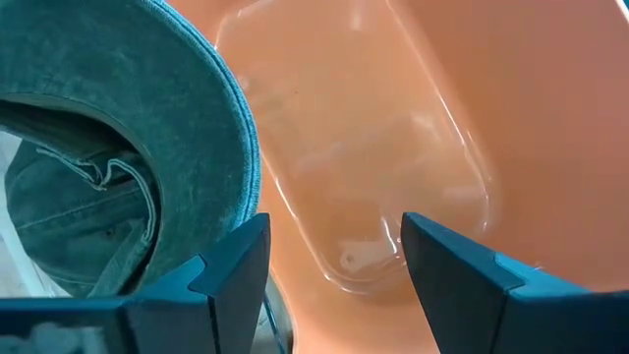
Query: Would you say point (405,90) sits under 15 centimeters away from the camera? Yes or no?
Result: No.
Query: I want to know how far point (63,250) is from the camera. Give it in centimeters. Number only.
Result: 20.5
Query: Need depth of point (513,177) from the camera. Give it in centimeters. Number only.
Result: 22.2
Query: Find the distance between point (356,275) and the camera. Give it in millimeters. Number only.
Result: 234
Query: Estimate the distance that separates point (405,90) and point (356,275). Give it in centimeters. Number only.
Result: 14.4
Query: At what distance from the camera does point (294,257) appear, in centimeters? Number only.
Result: 22.9
